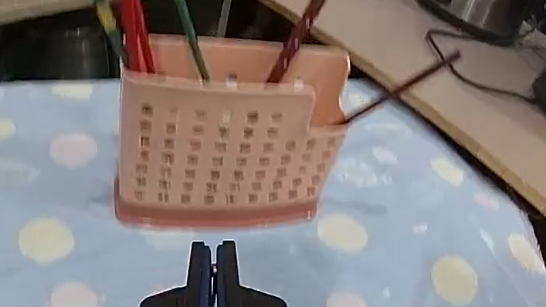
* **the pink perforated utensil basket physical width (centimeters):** 17.7
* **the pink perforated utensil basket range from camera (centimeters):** 35.6
